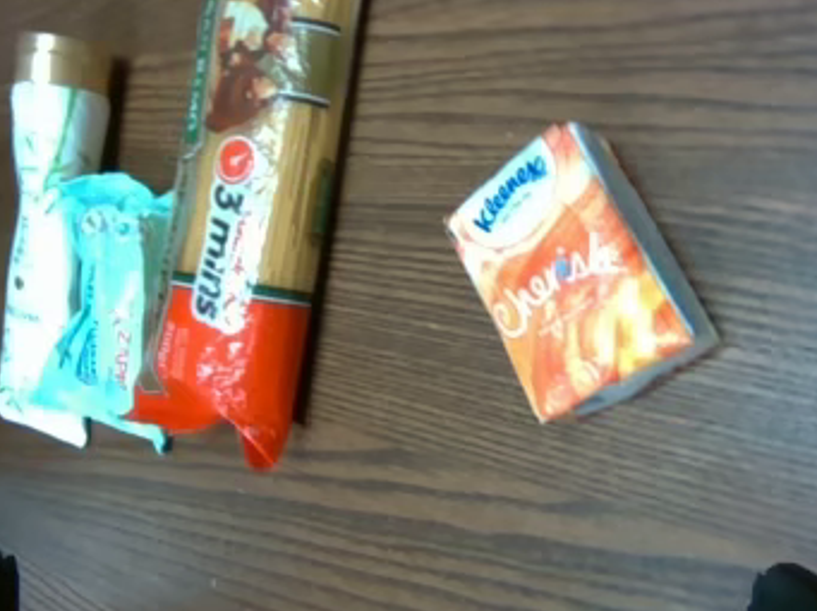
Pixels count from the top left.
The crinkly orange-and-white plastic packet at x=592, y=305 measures 53 mm across.
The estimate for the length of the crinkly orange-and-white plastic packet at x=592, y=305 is 78 mm.
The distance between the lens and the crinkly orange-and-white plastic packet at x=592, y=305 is 215 mm.
